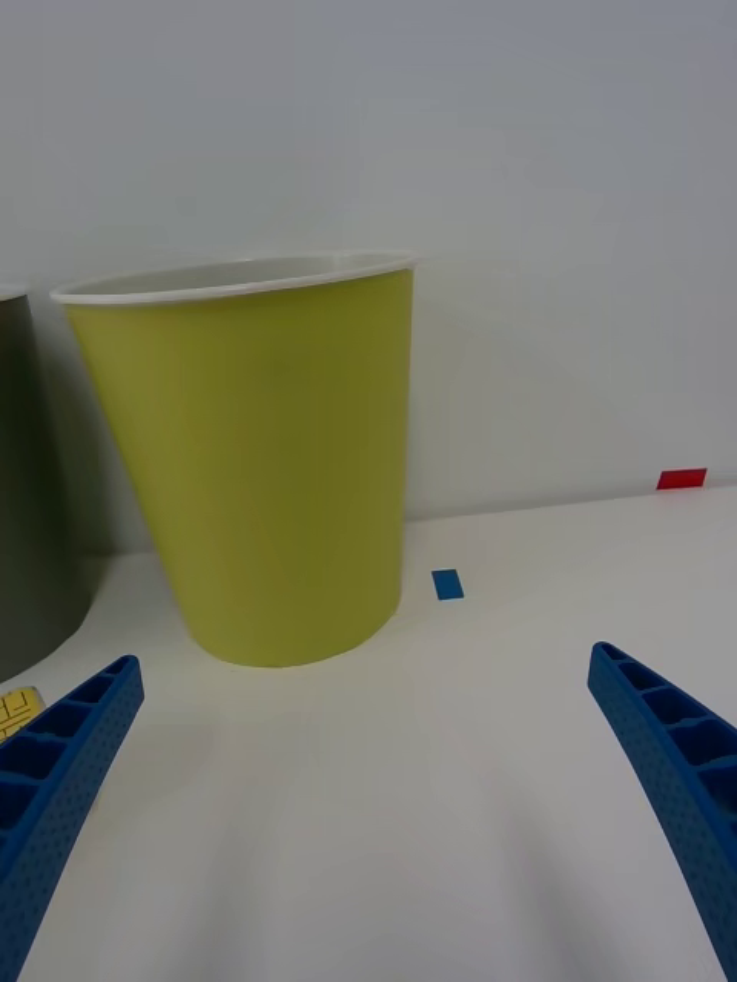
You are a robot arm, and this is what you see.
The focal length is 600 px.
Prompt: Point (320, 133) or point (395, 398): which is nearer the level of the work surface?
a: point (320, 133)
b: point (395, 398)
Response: b

